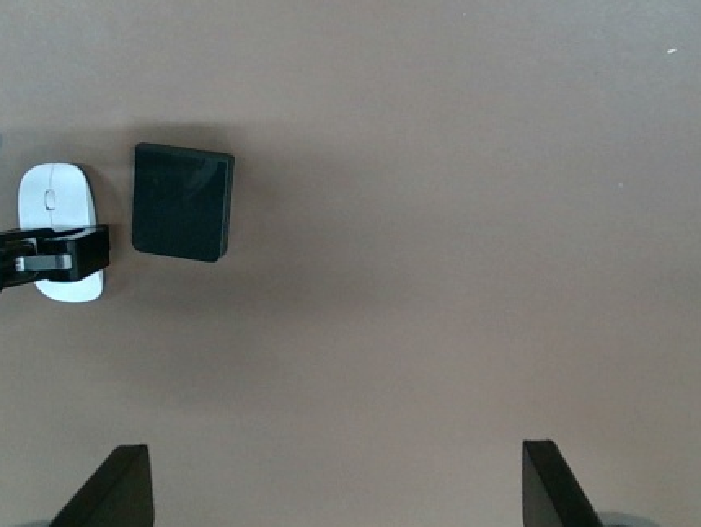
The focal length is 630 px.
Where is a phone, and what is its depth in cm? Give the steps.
Pixel: (183, 201)
Edge pixels: (175, 257), (186, 148)
Apparent size = √((186 − 175)² + (257 − 148)²) = 110 px
Real size ≈ 8.4 cm
Distance from the camera = focal length × real size / apparent size = 630 × 8.4 / 110 = 48.1 cm
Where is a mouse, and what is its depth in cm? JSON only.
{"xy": [62, 193], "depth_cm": 47.8}
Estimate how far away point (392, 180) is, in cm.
46.7
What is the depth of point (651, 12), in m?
0.424
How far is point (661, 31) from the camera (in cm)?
42.6
